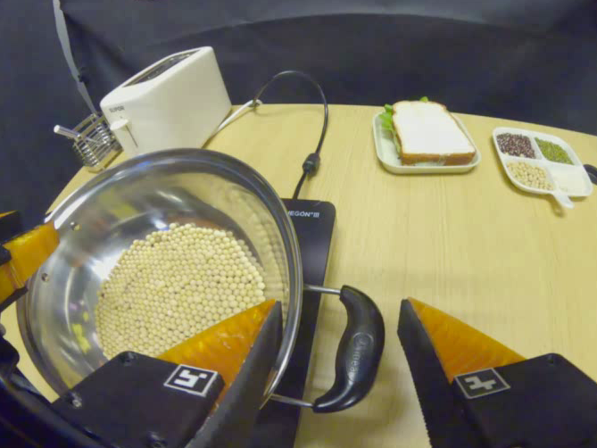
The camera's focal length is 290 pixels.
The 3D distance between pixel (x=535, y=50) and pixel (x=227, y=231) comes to 0.69 meters.
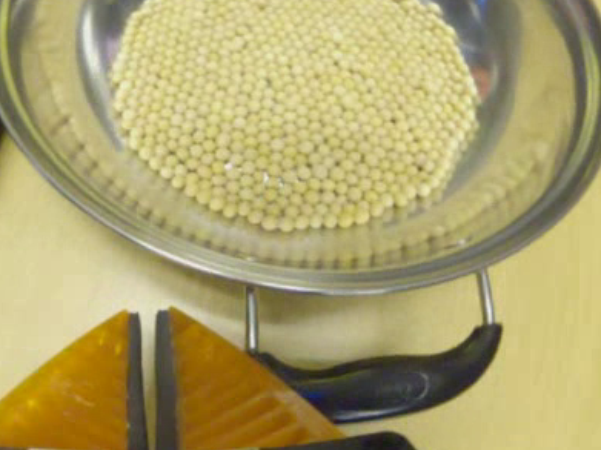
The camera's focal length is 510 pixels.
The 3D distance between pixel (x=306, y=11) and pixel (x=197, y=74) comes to 0.08 meters.
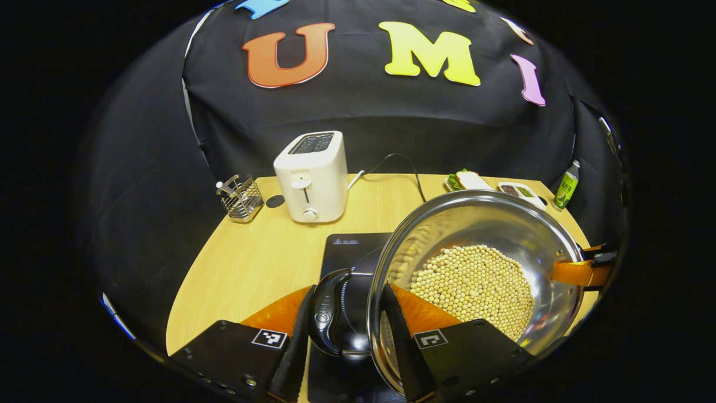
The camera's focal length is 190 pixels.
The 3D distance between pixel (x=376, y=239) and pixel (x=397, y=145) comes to 0.40 meters.
